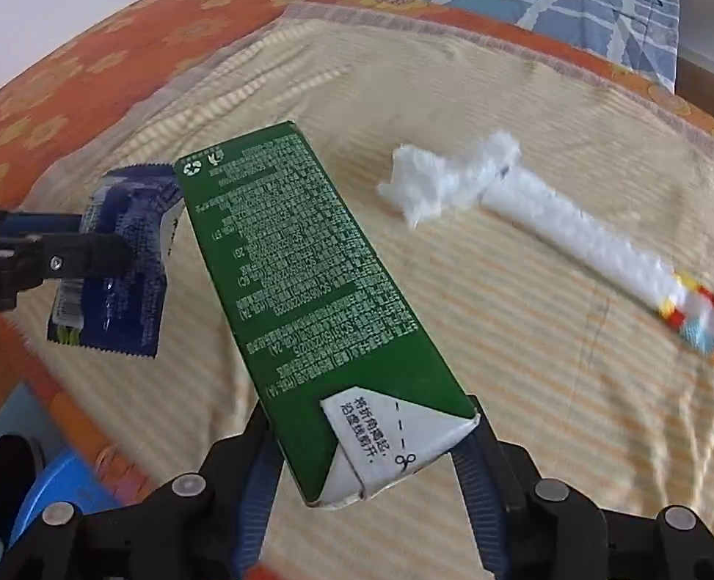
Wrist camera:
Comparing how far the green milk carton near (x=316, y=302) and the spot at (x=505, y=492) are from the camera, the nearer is the spot at (x=505, y=492).
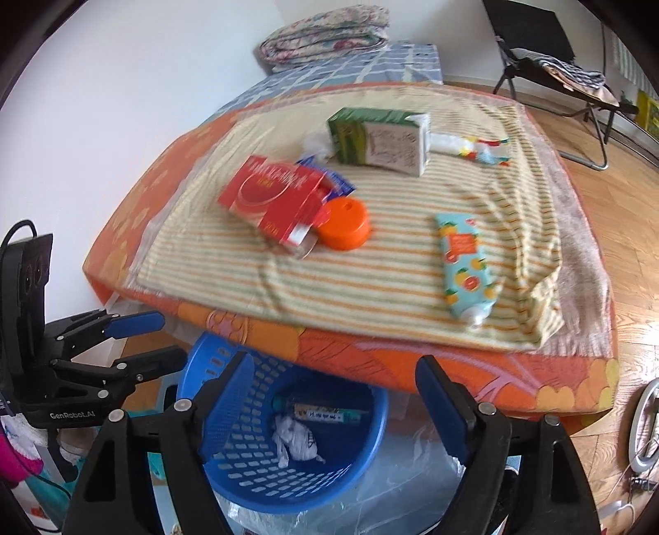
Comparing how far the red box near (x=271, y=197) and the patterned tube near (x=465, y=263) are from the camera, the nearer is the patterned tube.
